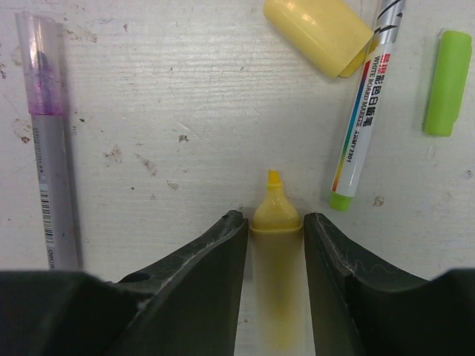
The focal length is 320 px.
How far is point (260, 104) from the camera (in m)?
0.142
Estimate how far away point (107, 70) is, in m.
0.138
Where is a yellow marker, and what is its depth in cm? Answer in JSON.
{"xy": [276, 224], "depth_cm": 14.0}
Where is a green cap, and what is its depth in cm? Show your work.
Position in the image: (453, 55)
Endpoints: (439, 135), (458, 32)
Apparent span = sqrt((458 - 439)^2 + (135 - 32)^2) = 105 px
Real span ≈ 4.1 cm
Distance from the camera = focal length * real span / apparent span = 320 * 4.1 / 105 = 12.5 cm
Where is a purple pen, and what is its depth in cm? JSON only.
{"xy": [38, 29], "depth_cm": 12.7}
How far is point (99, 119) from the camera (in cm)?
14.2
